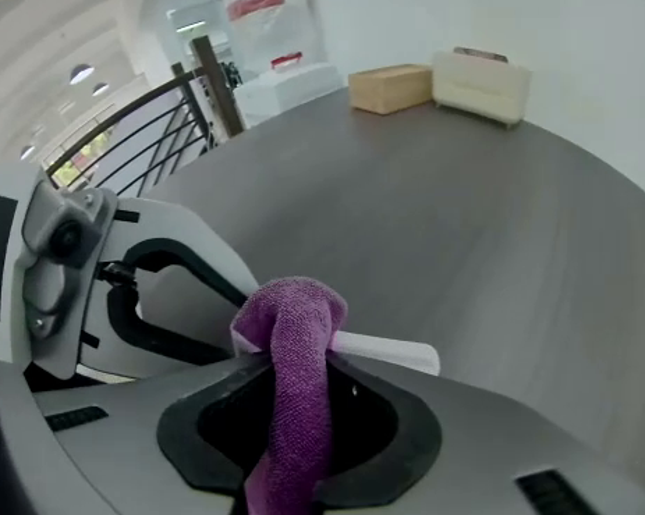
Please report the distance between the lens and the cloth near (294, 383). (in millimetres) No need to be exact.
About 80 mm.
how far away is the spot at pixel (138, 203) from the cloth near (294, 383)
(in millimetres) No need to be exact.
About 121 mm.
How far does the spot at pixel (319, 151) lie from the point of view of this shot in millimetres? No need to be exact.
About 343 mm.
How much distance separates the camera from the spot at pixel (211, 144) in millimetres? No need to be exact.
About 1978 mm.
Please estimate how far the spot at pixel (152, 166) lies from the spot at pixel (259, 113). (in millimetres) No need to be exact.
About 2242 mm.
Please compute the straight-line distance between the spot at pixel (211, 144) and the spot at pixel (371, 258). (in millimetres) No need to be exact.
About 2538 mm.
